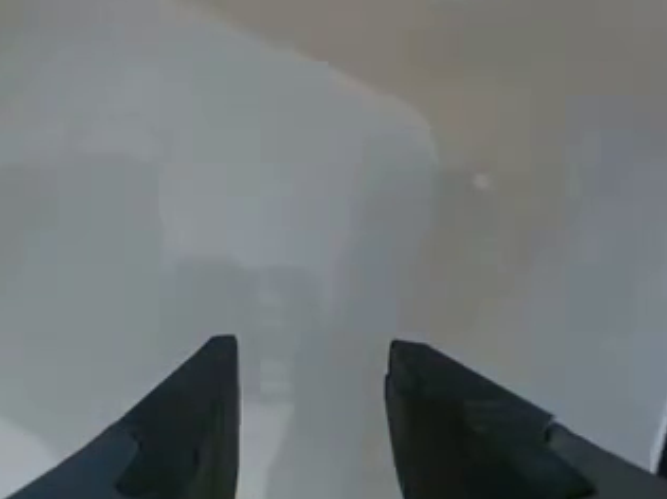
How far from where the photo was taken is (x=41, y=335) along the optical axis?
0.16 m

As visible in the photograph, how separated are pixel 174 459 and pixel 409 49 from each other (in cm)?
13.5

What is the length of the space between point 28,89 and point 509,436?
13.7 cm

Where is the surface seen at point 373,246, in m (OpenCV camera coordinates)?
(0.010, -0.001, 0.189)

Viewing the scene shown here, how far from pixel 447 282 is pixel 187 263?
7.1 centimetres

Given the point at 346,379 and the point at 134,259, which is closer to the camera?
the point at 134,259

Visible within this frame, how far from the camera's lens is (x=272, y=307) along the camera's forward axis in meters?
0.18

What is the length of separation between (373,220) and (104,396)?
8.4 centimetres

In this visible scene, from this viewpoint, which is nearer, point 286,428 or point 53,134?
point 53,134

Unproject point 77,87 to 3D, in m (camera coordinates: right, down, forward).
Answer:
(-0.063, -0.040, 0.162)

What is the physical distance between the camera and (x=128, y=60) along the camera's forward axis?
16.7 cm

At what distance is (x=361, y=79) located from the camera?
7.32 inches

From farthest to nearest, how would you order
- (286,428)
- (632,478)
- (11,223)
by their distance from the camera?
1. (286,428)
2. (11,223)
3. (632,478)

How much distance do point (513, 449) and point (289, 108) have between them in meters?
0.13

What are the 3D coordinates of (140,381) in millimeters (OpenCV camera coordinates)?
(-49, 33, 169)

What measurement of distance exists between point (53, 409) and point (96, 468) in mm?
109

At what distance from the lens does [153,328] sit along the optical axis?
6.66 inches

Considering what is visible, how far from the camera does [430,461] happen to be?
3.48 inches

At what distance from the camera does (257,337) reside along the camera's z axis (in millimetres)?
179

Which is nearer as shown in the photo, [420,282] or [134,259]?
[134,259]

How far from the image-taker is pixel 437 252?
194mm

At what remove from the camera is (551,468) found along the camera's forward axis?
0.07 m

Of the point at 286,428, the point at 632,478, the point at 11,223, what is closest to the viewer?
the point at 632,478
